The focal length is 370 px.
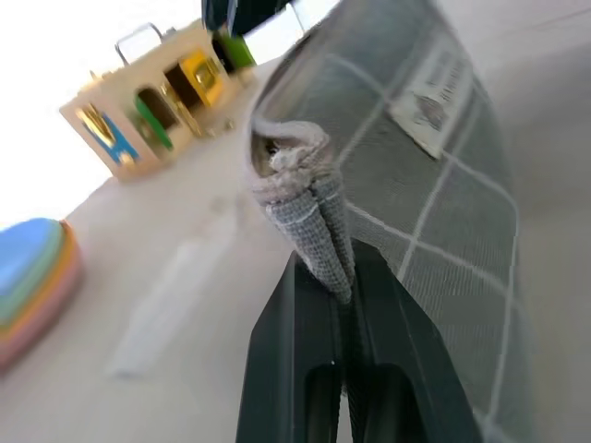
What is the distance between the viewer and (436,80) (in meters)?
0.152

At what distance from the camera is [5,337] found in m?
0.265

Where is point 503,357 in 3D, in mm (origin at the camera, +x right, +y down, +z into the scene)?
(63, 40, 110)

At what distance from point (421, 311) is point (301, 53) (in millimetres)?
91

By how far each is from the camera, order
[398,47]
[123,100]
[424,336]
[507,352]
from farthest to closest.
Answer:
[123,100] > [398,47] > [507,352] > [424,336]

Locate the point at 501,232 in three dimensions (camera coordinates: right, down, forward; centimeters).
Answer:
(7.8, 0.3, 13.8)

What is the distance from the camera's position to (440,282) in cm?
11.5

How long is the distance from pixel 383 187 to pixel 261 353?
0.244 ft

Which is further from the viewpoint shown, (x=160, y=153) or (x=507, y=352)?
(x=160, y=153)

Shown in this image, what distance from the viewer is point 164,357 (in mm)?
207

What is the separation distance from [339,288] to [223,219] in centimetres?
24.4

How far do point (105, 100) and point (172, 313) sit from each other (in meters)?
0.328

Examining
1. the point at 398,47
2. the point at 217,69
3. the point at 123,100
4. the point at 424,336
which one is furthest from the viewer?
the point at 217,69

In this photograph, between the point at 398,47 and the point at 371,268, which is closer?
the point at 371,268

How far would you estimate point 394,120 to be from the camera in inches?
5.14

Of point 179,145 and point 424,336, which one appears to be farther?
point 179,145

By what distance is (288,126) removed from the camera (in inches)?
2.90

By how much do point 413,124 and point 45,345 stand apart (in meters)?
0.306

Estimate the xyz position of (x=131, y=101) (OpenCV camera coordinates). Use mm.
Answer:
(-208, -157, 457)

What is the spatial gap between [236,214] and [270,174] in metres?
0.236

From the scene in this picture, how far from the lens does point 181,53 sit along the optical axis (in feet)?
1.722

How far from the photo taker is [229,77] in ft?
1.977

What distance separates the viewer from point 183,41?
0.531 m
